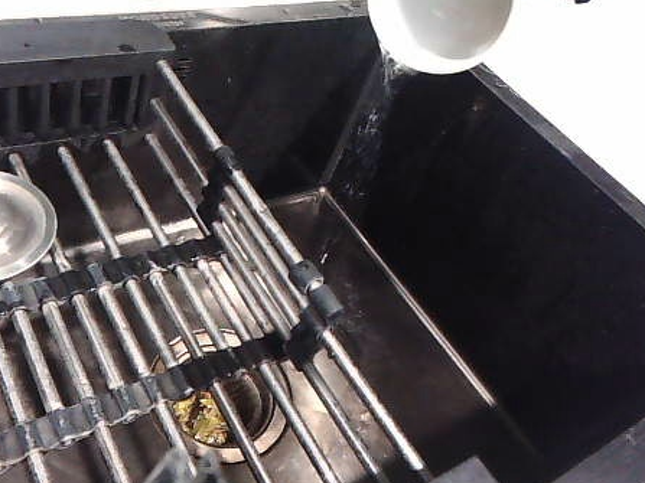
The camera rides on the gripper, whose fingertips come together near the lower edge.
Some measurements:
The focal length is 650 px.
How far is it, along the gripper's heading, from the fingertips to the black roll-up rack located at (116, 330)? Round it. 22 centimeters
How far must the arm move sideways so the gripper is aligned with the black roll-up rack located at (116, 330)? Round it. 7 centimeters to the left
